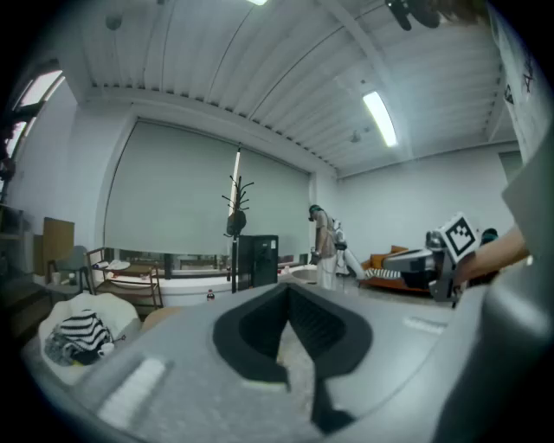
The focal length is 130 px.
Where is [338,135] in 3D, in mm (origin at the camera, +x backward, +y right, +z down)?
(-1957, 1010, -1473)

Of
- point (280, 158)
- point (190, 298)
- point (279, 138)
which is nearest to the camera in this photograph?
point (190, 298)

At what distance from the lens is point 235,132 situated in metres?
1.714

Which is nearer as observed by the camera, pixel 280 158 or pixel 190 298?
pixel 190 298

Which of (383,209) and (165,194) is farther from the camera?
(383,209)

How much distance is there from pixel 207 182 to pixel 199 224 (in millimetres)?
591

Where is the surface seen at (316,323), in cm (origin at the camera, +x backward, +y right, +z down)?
(-6.5, 2.1, 6.3)

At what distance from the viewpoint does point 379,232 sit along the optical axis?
8.037 feet

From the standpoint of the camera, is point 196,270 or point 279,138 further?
point 279,138

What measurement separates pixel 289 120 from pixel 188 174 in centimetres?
168.8

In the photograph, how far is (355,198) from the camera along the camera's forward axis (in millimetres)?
2913

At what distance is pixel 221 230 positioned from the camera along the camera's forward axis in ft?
5.664

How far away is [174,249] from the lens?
1.339 meters

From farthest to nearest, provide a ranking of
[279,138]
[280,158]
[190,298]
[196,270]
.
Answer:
[280,158], [279,138], [196,270], [190,298]

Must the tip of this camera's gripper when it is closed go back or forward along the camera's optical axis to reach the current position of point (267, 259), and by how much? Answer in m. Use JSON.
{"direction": "forward", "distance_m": 1.380}

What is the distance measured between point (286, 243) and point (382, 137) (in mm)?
2644

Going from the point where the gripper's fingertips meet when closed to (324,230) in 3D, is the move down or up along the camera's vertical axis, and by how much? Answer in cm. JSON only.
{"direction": "down", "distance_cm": 8.4}

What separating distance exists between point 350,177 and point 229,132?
2879mm

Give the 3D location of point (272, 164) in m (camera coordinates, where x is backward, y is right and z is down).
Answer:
(-2.266, -0.165, -0.987)

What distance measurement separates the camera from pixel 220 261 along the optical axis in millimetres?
1762

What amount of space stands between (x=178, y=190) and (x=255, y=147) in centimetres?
140.1

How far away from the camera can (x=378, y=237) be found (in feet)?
8.053

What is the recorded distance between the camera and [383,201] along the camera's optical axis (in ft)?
7.980

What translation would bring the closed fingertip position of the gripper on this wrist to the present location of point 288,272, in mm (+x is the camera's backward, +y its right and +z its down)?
(-2031, 118, 860)

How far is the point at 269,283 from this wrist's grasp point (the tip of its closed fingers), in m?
1.545

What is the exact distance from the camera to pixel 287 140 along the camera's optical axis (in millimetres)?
2148

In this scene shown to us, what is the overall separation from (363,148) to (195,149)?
116.83 inches
